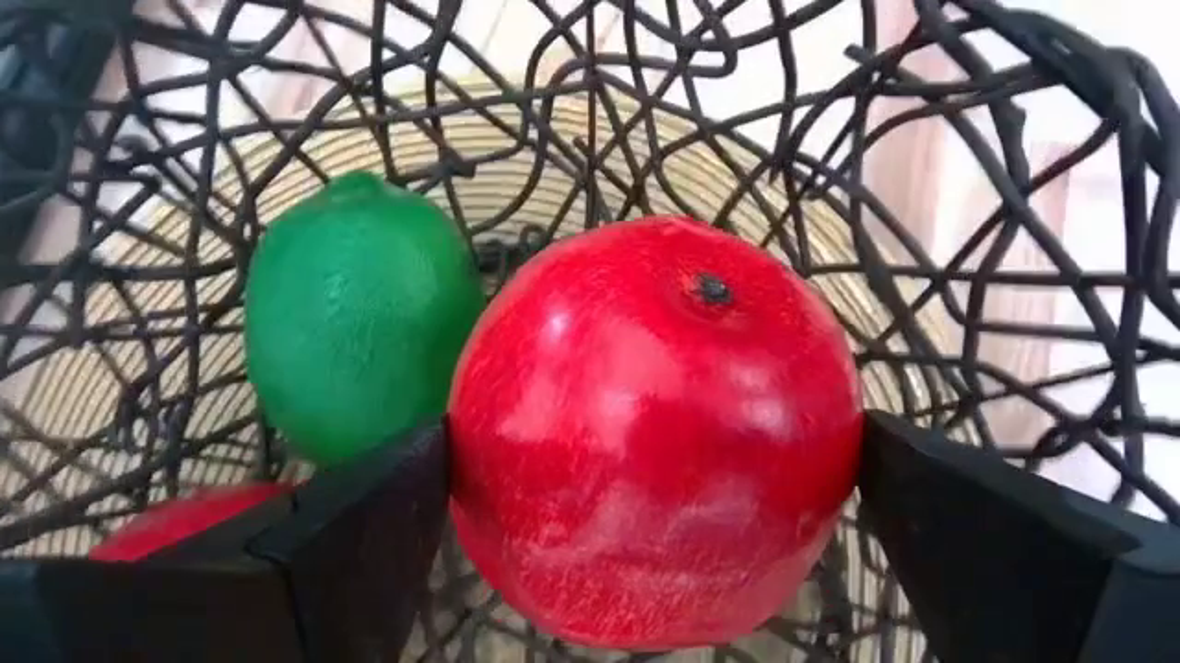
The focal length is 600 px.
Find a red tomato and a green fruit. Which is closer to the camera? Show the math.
Red tomato: at (657, 393), depth ≈ 8.9 cm
Green fruit: at (362, 284), depth ≈ 15.4 cm
Comparison: 8.9 < 15.4
Closer: red tomato
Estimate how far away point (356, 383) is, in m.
0.155
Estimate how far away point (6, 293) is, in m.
0.159
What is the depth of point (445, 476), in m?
0.101
